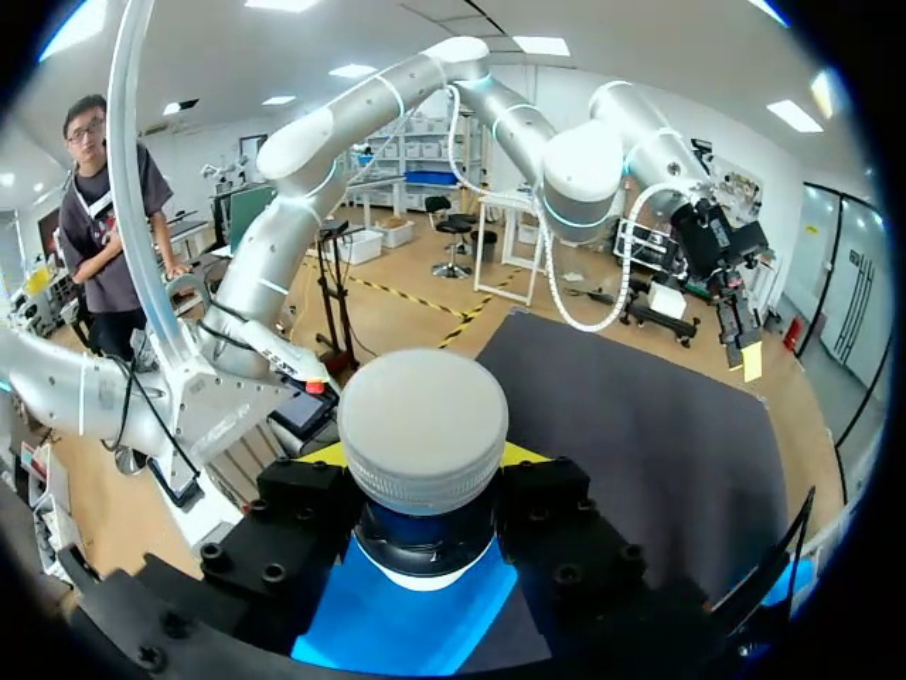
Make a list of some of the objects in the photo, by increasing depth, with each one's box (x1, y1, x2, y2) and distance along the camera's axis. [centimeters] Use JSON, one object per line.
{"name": "black tripod", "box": [316, 221, 360, 377], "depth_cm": 143.1}
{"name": "black office chair", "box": [425, 196, 474, 279], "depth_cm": 239.4}
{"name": "white storage box", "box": [327, 230, 382, 265], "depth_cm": 264.0}
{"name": "black office chair", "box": [426, 196, 478, 255], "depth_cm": 285.0}
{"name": "white storage box", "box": [372, 221, 413, 248], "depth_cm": 304.7}
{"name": "white storage box", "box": [517, 224, 538, 245], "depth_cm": 312.5}
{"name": "white storage box", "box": [409, 116, 430, 133], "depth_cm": 356.4}
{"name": "white storage box", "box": [420, 142, 440, 159], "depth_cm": 369.6}
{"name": "white storage box", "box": [405, 194, 425, 210], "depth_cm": 411.1}

